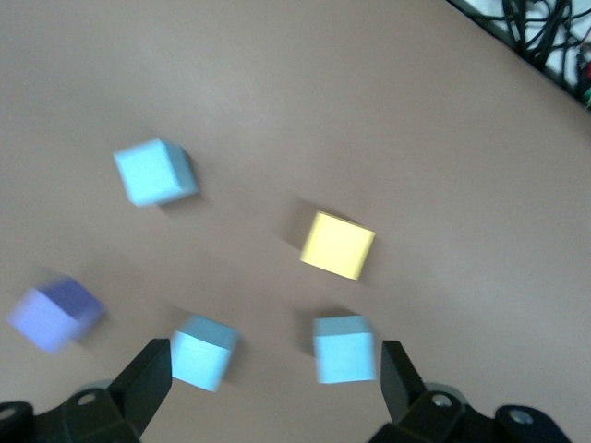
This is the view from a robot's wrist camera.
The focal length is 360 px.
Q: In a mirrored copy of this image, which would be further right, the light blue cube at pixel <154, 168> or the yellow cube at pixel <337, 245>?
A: the light blue cube
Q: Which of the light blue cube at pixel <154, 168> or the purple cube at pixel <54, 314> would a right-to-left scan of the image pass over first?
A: the light blue cube
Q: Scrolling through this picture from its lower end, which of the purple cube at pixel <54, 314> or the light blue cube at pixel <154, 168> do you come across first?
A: the purple cube
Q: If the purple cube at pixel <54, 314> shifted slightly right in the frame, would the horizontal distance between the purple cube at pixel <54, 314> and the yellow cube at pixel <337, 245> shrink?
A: yes
